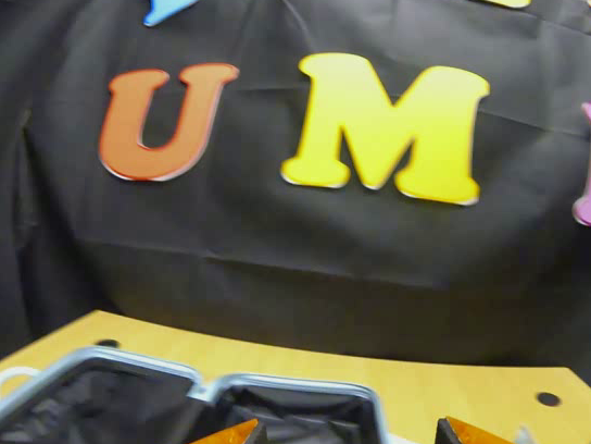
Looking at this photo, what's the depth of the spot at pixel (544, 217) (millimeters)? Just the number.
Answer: 523
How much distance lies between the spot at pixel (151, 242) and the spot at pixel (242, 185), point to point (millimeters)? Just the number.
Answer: 229
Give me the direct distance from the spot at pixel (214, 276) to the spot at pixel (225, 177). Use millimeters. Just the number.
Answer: 209
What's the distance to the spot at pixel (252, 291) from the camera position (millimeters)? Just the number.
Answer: 624
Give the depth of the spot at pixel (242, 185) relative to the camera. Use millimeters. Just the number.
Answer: 620
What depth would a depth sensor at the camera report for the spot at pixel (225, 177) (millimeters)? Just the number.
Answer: 625
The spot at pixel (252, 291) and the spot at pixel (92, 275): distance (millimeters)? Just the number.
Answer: 398
